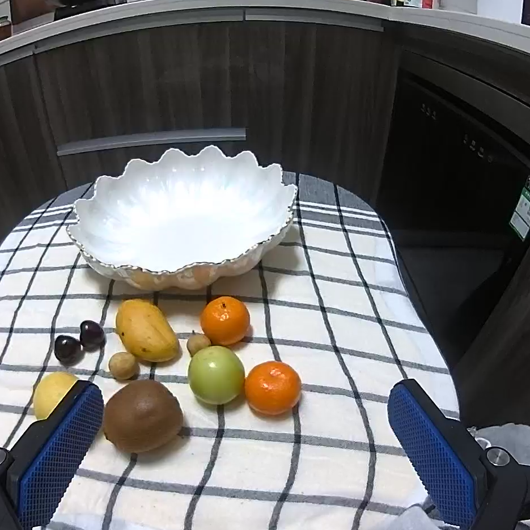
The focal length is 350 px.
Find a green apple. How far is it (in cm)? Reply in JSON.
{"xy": [216, 370], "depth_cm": 26.8}
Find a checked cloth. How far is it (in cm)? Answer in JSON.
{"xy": [301, 518], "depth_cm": 21.0}
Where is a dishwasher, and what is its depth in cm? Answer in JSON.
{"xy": [474, 160], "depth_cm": 48.1}
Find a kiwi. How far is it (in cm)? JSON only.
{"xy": [143, 416], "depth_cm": 22.9}
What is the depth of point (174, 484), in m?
0.23
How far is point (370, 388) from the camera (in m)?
0.29
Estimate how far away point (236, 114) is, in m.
0.87
